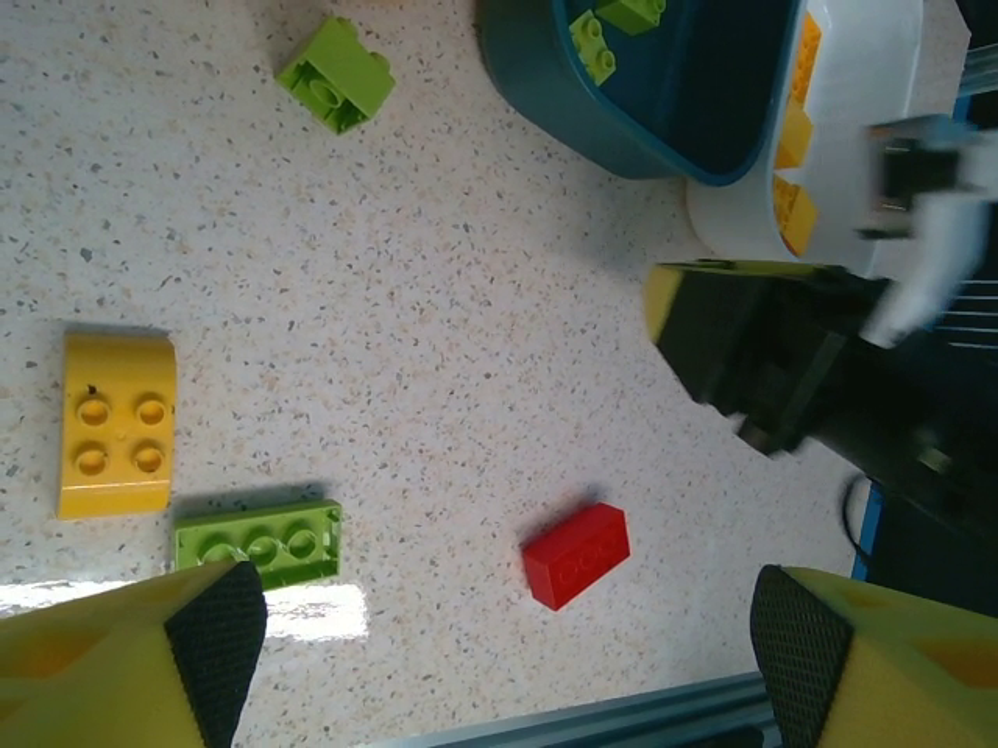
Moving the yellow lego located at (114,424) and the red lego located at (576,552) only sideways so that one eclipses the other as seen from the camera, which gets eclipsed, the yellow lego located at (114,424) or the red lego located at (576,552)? the red lego
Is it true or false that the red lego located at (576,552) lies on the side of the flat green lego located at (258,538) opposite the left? true
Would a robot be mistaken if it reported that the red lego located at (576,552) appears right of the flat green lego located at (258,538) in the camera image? no
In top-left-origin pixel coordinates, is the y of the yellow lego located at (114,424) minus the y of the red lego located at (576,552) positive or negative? negative
